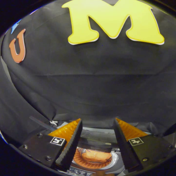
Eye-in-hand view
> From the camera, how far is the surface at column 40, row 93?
Approximately 0.646 metres.
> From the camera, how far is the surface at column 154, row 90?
Approximately 0.334 metres.
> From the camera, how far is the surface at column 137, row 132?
Approximately 0.077 metres.
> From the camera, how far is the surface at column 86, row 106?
Approximately 0.619 metres.
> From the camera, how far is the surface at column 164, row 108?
Approximately 0.419 metres.
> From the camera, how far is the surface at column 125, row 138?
Approximately 0.069 metres.
